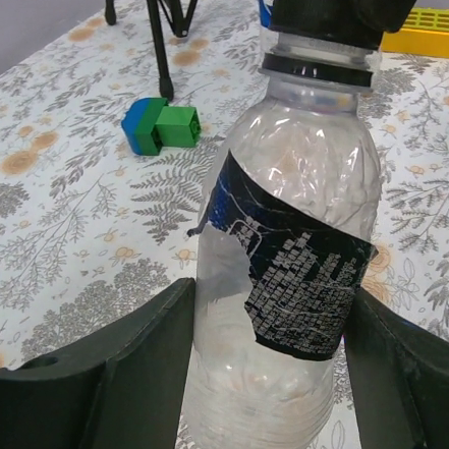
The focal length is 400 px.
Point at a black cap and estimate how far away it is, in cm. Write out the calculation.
Pixel: (352, 18)
Opposite edges: (271, 21), (403, 21)
Span in pixels = 403 − 271 = 132 px
Actual span ≈ 3.2 cm
Depth = focal length × actual span ÷ span in pixels = 400 × 3.2 ÷ 132 = 9.7 cm
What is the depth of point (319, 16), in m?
0.092
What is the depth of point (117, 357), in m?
0.077
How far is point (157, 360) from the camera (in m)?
0.098
